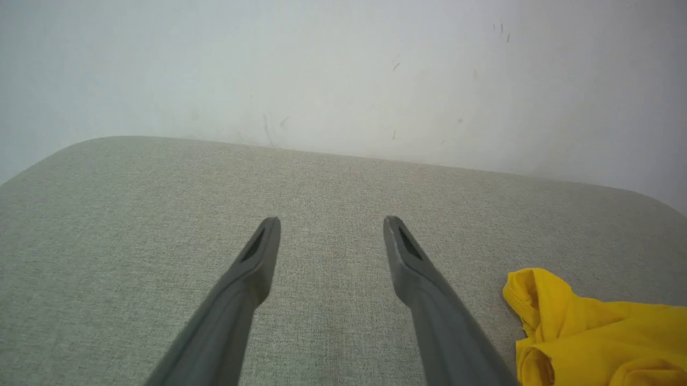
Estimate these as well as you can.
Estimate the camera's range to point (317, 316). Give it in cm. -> I'd estimate 19.5 cm.
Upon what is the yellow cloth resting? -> A grey fabric-covered surface
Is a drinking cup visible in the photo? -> No, there is none.
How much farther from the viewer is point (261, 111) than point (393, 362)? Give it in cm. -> Approximately 35.2 cm.
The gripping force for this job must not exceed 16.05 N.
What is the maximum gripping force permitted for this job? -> 16.05 N
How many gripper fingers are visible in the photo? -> There are two gripper fingers visible.
